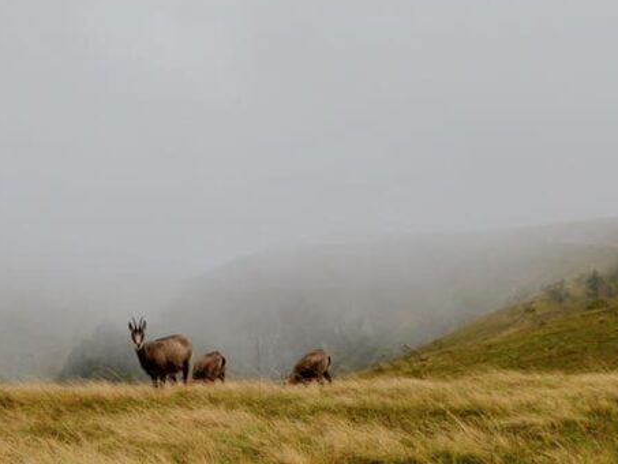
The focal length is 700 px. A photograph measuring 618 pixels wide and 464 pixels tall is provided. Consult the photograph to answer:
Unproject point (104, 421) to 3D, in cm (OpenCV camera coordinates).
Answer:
(-434, 400, 1426)

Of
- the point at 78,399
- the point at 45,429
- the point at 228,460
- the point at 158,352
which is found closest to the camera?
the point at 228,460

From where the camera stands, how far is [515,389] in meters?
20.6

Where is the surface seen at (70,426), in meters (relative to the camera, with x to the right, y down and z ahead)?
(-4.98, 4.06, 13.96)

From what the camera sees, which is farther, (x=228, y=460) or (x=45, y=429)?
(x=45, y=429)

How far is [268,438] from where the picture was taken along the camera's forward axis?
12.6 m

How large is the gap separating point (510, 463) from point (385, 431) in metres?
2.40

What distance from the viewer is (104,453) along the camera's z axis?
11395 mm

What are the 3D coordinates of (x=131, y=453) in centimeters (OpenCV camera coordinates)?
(-300, 374, 1142)

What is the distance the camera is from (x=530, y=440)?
44.0 feet

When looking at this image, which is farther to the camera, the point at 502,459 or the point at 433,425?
the point at 433,425

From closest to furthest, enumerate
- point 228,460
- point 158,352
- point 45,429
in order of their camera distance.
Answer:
point 228,460
point 45,429
point 158,352

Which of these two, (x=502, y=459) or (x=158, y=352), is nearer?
(x=502, y=459)

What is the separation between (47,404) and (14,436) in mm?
4228

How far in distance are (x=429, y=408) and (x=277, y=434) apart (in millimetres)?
5009

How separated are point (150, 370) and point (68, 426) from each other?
44.2ft

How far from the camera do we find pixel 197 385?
21.6 m

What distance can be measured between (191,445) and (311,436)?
87.3 inches

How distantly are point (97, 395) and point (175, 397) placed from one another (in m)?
2.08

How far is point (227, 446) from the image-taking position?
1201 cm

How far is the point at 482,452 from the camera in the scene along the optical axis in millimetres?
11758

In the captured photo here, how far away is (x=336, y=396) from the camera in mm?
18815

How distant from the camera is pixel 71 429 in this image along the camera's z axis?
13.7 metres
